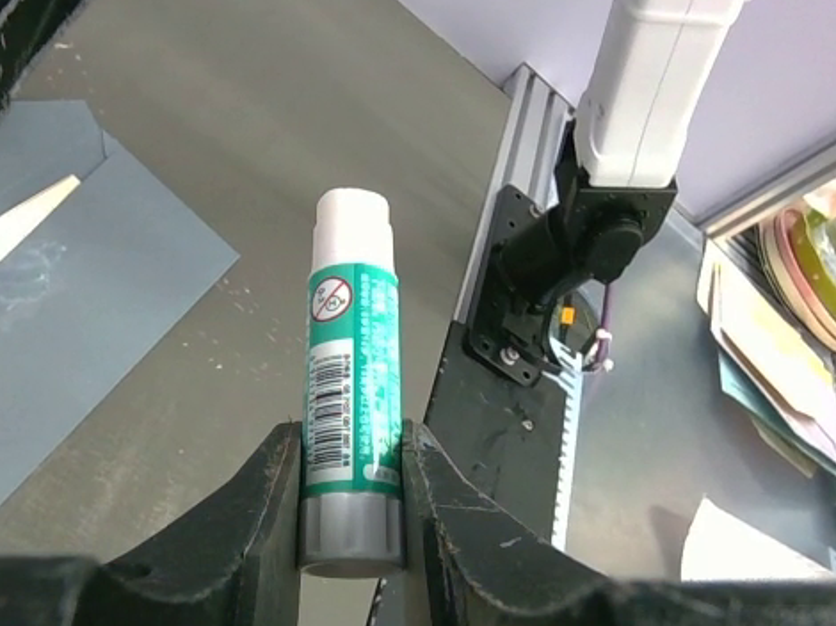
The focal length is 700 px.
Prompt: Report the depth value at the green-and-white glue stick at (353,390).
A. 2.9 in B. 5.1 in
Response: B

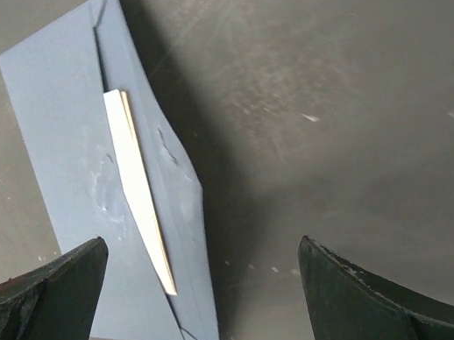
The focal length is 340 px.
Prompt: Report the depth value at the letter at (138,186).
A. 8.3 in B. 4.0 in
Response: A

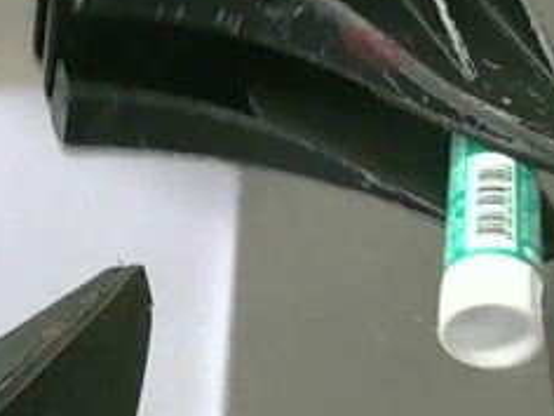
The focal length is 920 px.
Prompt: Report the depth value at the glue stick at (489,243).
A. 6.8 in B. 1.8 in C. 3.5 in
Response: A

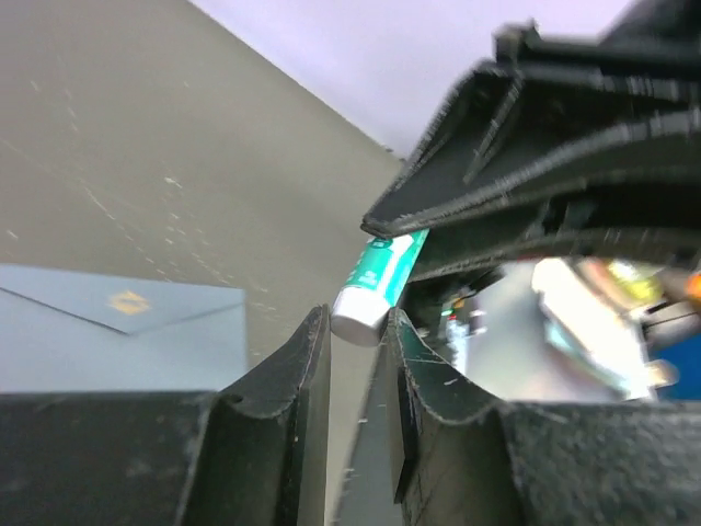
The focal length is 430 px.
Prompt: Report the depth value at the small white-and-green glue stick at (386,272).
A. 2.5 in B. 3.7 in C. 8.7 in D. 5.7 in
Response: D

